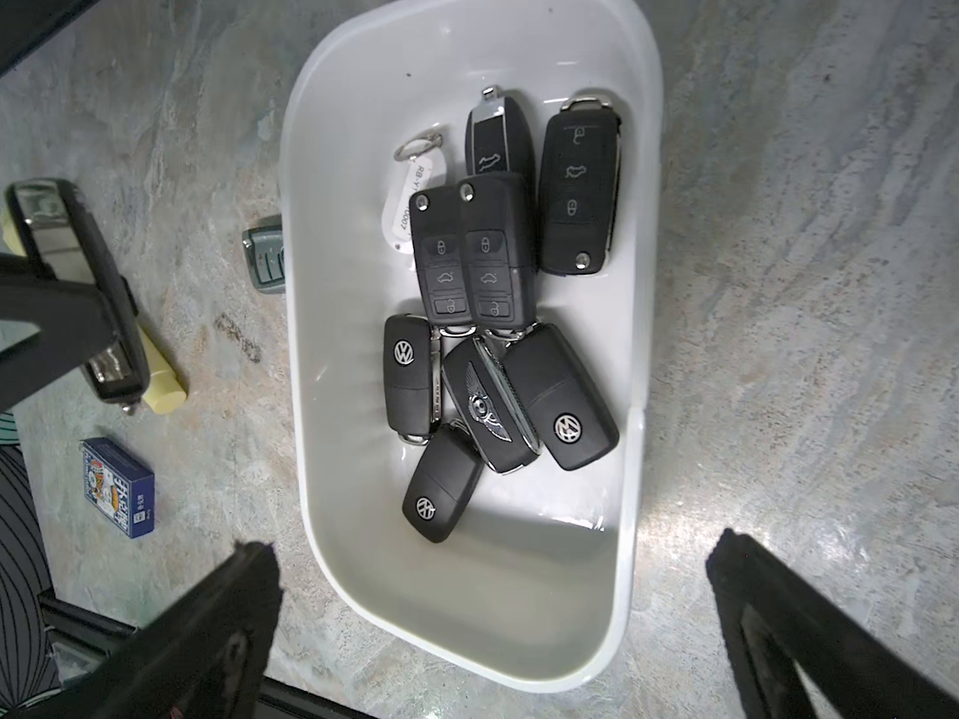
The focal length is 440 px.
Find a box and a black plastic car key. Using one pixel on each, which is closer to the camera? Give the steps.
Box: pixel (119, 486), depth ≈ 38.7 cm
Black plastic car key: pixel (410, 340), depth ≈ 23.9 cm
Depths: 23.9 < 38.7
Answer: black plastic car key
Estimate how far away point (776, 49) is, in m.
0.173
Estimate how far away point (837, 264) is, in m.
0.170
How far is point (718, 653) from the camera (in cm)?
19.9
